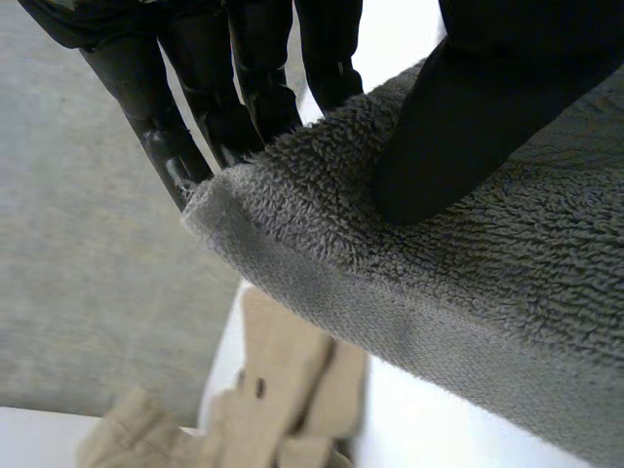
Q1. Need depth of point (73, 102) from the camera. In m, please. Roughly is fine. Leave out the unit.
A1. 0.52

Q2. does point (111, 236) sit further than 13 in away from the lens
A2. Yes.

